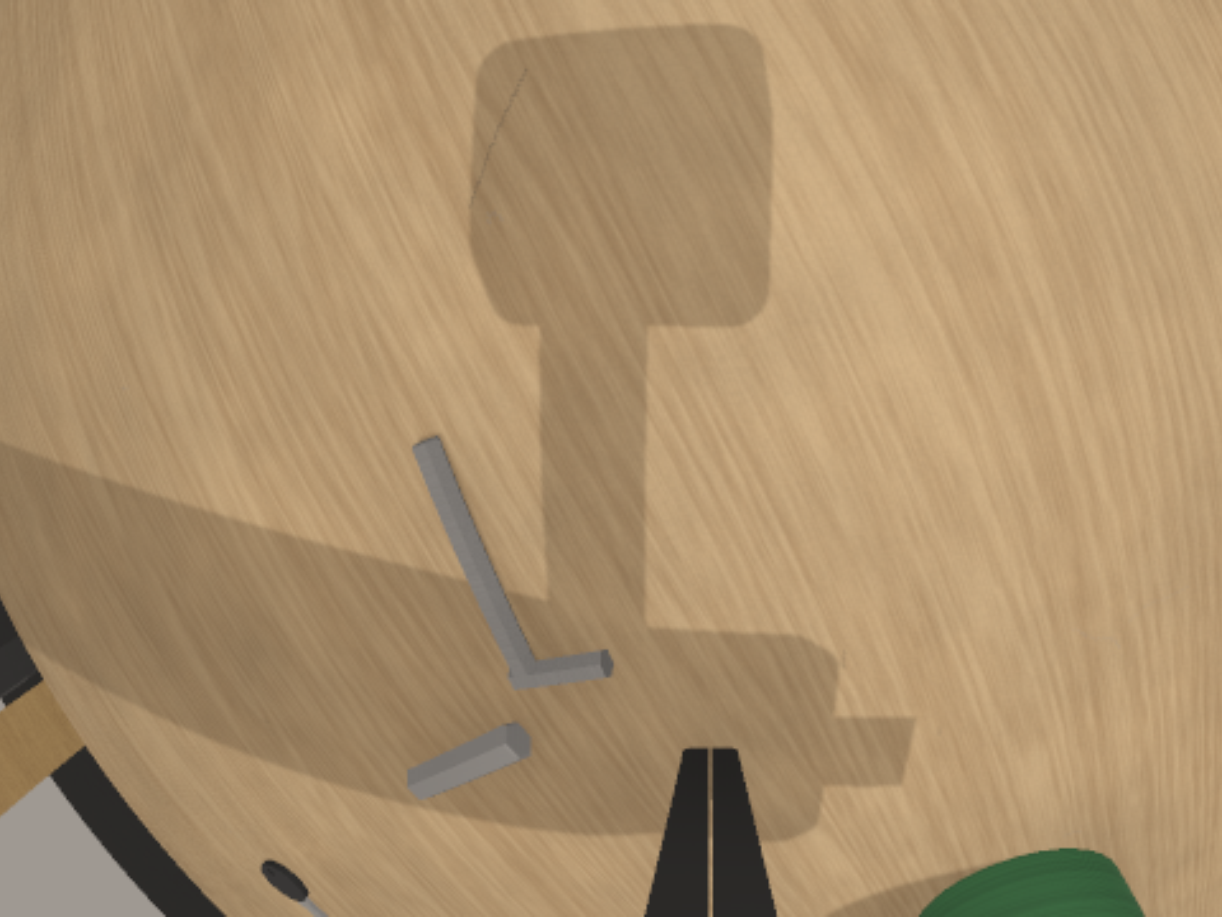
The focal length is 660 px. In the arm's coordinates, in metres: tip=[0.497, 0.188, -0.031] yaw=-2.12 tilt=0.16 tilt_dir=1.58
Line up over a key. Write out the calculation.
Key: at (288, 885)
Where the gripper would land: (712, 745)
Gap right in the picture ≈ -0.166 m
Gap up in the picture ≈ -0.117 m
Picture right, in the arm's axes = (cos(yaw), sin(yaw)) = (cos(-2.12), sin(-2.12)) = (-0.522, -0.853)
Picture up, in the arm's axes = (-sin(yaw), cos(yaw)) = (0.853, -0.522)
Move = gap right × picture right + gap up × picture up = -0.166 × (-0.522, -0.853) + (-0.117) × (0.853, -0.522) = (-0.013, 0.203) m
Goal = tip + move = (0.497, 0.188) + (-0.013, 0.203) = (0.484, 0.391) m
Length of the move = √((-0.013)² + 0.203²) = 0.203 m
Lined up before the move (within 0.02 m)? 0.203 ≥ 0.02, so no
